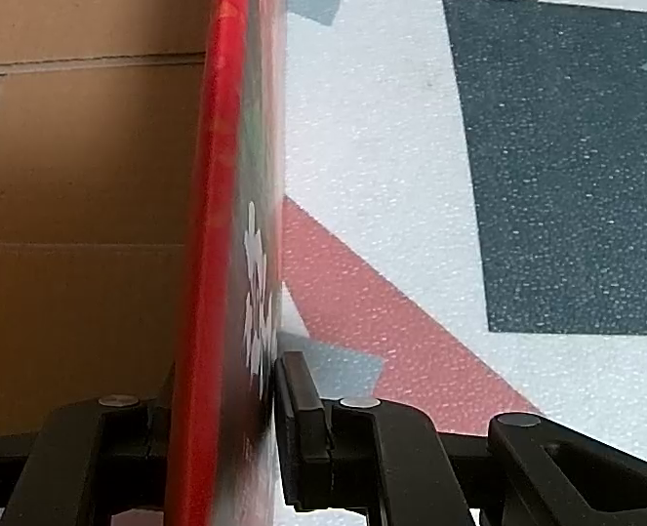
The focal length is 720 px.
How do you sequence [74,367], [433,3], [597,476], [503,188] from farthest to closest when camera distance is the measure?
[433,3] > [503,188] > [74,367] > [597,476]

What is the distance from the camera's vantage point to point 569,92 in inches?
10.43

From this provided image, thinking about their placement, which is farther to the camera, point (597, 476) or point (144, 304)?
point (144, 304)

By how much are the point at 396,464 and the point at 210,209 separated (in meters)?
0.039

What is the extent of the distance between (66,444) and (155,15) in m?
0.232

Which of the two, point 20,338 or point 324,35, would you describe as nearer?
point 20,338

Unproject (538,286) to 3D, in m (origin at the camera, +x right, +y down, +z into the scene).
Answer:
(0.070, 0.008, 0.231)

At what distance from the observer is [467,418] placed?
212mm

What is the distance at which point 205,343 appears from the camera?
0.280 ft

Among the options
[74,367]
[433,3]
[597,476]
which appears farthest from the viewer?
[433,3]

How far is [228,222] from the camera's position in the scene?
9.3cm

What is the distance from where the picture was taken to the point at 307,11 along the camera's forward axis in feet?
0.914

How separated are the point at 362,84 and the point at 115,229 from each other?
10.4 cm

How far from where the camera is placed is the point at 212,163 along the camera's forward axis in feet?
0.311

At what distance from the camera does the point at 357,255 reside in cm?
23.5

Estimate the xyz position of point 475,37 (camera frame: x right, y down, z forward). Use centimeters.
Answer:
(6.1, -8.7, 27.5)

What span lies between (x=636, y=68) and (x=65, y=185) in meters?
0.225

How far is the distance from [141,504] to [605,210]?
20.6cm

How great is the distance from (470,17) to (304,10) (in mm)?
67

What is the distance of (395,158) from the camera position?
25.0 cm

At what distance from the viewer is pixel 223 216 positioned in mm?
93

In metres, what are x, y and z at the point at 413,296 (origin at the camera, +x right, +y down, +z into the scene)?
(0.028, 0.011, 0.229)

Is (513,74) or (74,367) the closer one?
(74,367)
